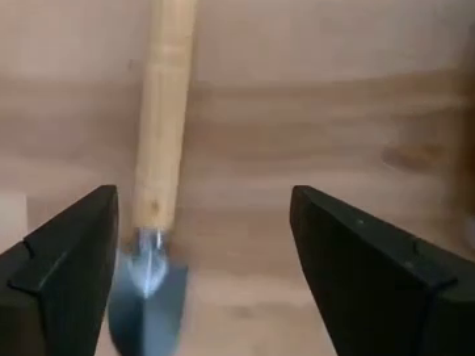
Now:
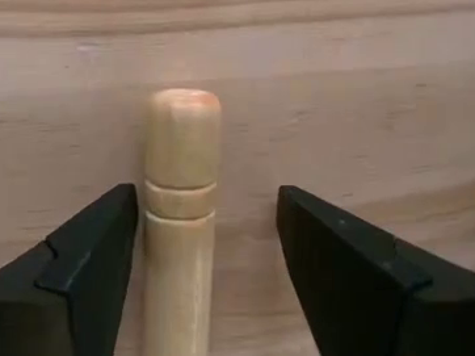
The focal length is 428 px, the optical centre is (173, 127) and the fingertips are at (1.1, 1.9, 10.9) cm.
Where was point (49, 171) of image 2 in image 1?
[89, 35]
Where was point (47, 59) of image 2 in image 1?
out of view
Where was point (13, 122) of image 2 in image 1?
[69, 3]
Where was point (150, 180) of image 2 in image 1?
[150, 39]
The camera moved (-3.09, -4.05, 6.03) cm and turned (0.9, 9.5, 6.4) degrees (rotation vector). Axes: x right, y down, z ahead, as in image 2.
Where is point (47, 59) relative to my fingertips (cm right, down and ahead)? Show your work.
In image 1: out of view, so can't triangulate
Depth by eye: about 9.2 cm
Right of the camera = (x - centre x) * depth / focal length = (47 - 173) * 9.2 / 428 = -2.7 cm
Down from the camera = (y - centre y) * depth / focal length = (59 - 127) * 9.2 / 428 = -1.5 cm
Offset = (right, down, depth) - fingertips = (-2.7, -1.5, 9.2) - (1.1, 1.9, 10.9) = (-3.8, -3.4, -1.7) cm
Between the fingers? no
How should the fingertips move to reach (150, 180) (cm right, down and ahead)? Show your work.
In image 1: (150, 39)
Lens distortion: small
Without the rotation = (150, 39) rotated by (-0.9, -9.5, -6.4) degrees = (68, 51)
Disparity in y = 51 - 180 = -129 px
Pixels from centre = 51 - 127 = -76 px
Depth = (focal length * move down - pixels from centre * move ahead) / disparity = (428 * (-4.05) - (-76) * 6.03) / (-129) = (-1733.4 - (-458.28)) / (-129) = -1275.12 / (-129) = 9.9 cm
Right of the camera = (x - centre x) * depth / focal length = (150 - 173) * 9.9 / 428 = -0.5 cm
Down from the camera = (y - centre y) * depth / focal length = (180 - 127) * 9.9 / 428 = 1.2 cm
Offset = (right, down, depth) - fingertips = (-0.5, 1.2, 9.9) - (1.1, 1.9, 10.9) = (-1.6, -0.7, -1.0) cm
Between the fingers? yes
